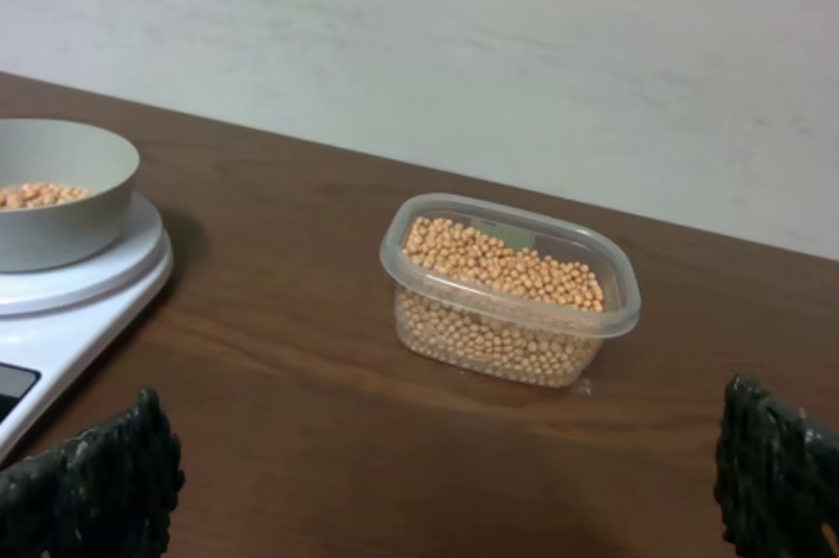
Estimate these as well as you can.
What's the spacing between the jaw tips and the scale near (7,332)? Answer in cm.
Approximately 29.1 cm.
